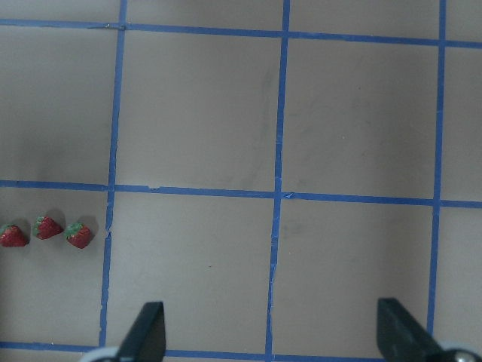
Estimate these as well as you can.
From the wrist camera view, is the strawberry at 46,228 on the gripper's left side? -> Yes.
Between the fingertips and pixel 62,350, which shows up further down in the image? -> Pixel 62,350.
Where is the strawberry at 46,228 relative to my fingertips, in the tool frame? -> Left 286 mm / down 39 mm / forward 316 mm.
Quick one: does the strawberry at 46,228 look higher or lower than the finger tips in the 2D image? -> Higher.
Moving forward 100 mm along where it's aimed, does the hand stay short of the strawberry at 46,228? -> Yes.
